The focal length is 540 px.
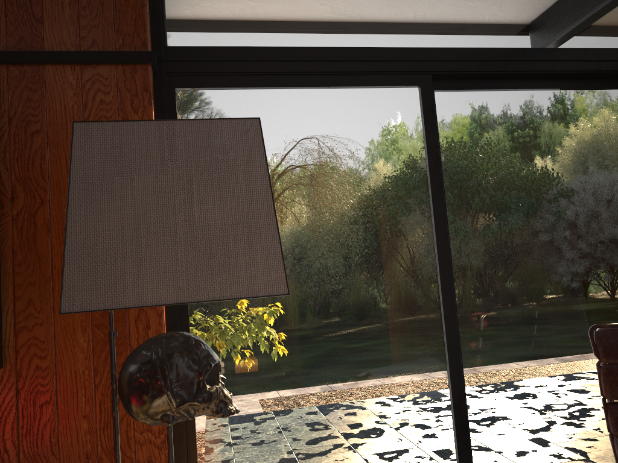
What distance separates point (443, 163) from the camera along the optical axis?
223 centimetres

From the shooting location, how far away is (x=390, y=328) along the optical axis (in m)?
2.07

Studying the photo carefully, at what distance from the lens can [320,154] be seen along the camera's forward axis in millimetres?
2093

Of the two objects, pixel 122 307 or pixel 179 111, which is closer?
pixel 122 307

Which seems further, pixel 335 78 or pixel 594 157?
pixel 594 157

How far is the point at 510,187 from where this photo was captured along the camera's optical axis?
2.28 meters

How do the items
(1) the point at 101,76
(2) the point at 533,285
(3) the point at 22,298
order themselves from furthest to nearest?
(2) the point at 533,285 > (1) the point at 101,76 > (3) the point at 22,298

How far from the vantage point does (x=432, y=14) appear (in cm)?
225

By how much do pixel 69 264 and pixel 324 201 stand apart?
1.41 m

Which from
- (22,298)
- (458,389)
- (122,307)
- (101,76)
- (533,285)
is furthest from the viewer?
(533,285)

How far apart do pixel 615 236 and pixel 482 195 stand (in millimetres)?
649

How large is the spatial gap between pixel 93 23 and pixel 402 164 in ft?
4.15

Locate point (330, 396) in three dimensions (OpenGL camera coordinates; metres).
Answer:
(0.08, -0.62, -2.00)

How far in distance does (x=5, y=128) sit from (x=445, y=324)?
5.74 ft

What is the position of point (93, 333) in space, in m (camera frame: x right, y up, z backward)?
(-0.72, -0.34, -1.80)

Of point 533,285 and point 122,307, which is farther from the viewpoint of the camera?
point 533,285

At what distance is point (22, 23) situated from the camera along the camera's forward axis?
1859 mm

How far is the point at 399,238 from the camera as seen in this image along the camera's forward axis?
2118mm

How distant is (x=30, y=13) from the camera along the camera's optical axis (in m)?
1.87

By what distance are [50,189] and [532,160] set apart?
1918 mm

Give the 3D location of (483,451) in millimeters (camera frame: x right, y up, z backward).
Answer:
(698, -881, -2137)

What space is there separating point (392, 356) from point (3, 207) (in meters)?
1.48

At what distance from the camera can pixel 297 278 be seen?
6.64 feet
